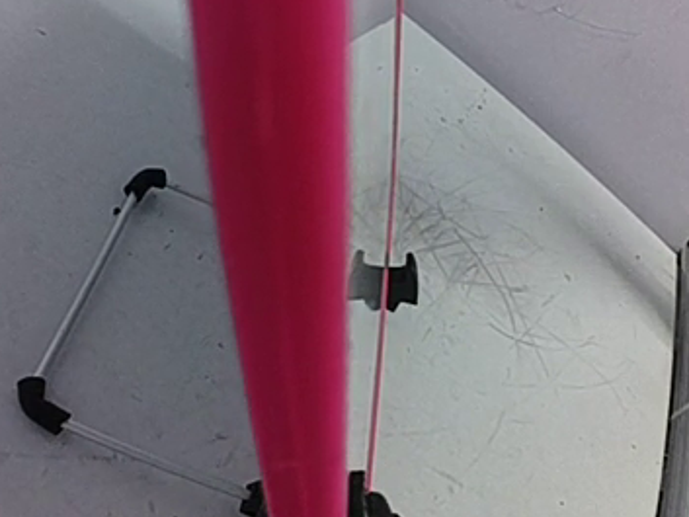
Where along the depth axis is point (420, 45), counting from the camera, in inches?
That's 27.1 inches.
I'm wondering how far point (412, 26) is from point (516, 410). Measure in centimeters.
That's roughly 47.6 centimeters.
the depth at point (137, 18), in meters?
The camera is 0.445 meters from point (137, 18).
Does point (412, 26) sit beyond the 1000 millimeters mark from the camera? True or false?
false
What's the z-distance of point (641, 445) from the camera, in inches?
Somewhere near 17.4 inches.
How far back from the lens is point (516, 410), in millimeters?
399 millimeters, roughly.
